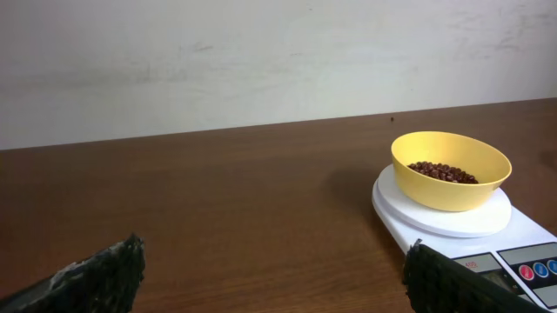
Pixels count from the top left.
1. what is distance of point (334, 43) to the camera
A: 271 mm
B: 566 mm
C: 1179 mm
D: 2457 mm
B
2. Tell me the distance from the camera to point (298, 212).
A: 131 mm
B: 372 mm
C: 186 mm
D: 263 mm
B
3. Point (415, 210): less than 190 mm from camera?
A: Yes
B: No
B
4. Which is more close to camera, point (497, 269) or point (239, 40)?
A: point (497, 269)
B: point (239, 40)
A
5. is point (36, 157) closer than 1100 mm to the camera
A: No
B: Yes
B
